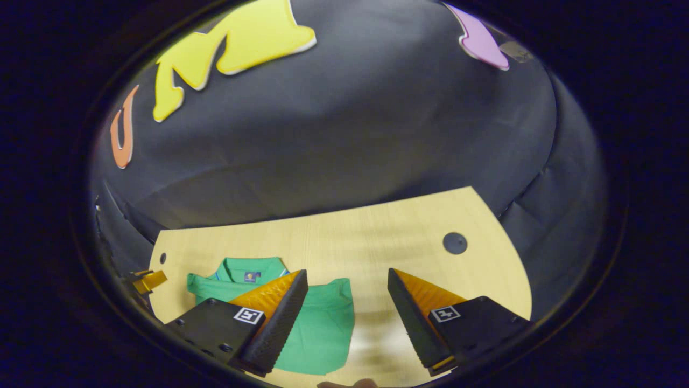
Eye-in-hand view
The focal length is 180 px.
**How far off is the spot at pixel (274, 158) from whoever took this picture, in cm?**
26.7

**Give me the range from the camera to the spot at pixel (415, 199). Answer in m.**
0.382

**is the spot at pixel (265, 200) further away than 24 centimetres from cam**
Yes

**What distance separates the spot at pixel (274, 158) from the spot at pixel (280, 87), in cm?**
13.5

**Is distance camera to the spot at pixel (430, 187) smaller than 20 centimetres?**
No

